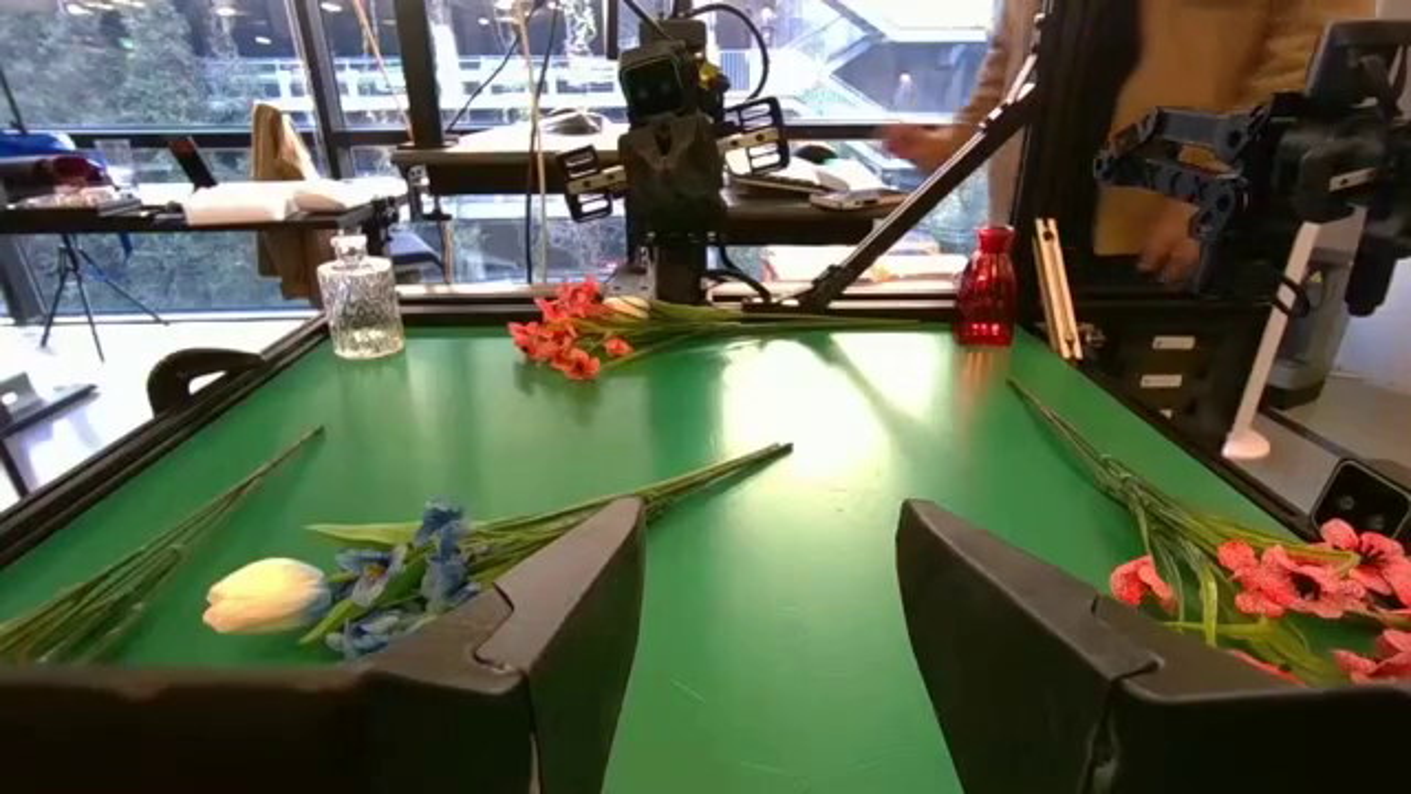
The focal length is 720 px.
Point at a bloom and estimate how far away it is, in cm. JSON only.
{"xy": [272, 596], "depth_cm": 31.1}
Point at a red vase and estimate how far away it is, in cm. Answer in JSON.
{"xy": [986, 301], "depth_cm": 71.2}
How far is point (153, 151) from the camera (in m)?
3.22
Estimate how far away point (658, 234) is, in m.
0.71
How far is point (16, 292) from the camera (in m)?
3.21
